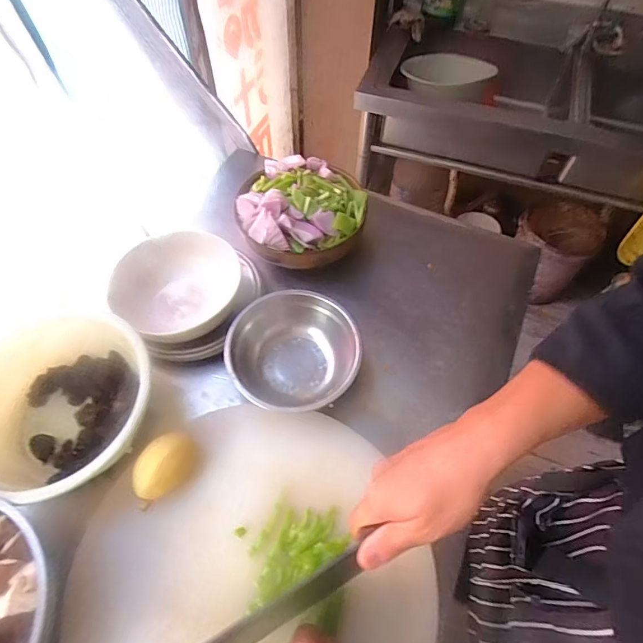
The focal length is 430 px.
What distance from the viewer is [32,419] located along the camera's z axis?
0.55 m

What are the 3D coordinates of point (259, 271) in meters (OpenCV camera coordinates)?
(-0.095, -0.076, 0.654)

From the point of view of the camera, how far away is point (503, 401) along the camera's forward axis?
35.3cm

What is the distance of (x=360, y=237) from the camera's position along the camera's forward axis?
69.8cm

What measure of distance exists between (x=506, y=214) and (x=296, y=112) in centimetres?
97.9

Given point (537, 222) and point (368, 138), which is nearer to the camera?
point (368, 138)

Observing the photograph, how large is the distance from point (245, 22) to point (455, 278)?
3.165 feet

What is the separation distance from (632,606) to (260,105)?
1.46m

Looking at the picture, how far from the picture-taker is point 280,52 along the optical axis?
4.585 ft

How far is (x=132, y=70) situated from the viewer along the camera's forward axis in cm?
76.0

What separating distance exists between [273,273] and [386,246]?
0.19 meters

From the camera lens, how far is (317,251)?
0.62 m

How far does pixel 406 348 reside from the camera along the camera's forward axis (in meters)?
0.61

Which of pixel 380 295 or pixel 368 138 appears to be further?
pixel 368 138

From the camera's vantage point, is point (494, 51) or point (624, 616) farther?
point (494, 51)

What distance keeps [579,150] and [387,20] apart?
0.67m

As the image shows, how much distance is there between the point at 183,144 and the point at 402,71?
0.77 metres

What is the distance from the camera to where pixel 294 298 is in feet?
1.93

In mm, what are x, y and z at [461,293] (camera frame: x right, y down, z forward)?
(216, -44, 666)

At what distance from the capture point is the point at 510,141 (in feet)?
3.78

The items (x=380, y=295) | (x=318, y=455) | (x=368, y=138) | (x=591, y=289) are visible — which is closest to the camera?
(x=318, y=455)

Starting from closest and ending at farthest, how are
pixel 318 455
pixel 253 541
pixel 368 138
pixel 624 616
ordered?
1. pixel 624 616
2. pixel 253 541
3. pixel 318 455
4. pixel 368 138

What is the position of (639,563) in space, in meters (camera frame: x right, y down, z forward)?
(0.202, 0.153, 0.274)
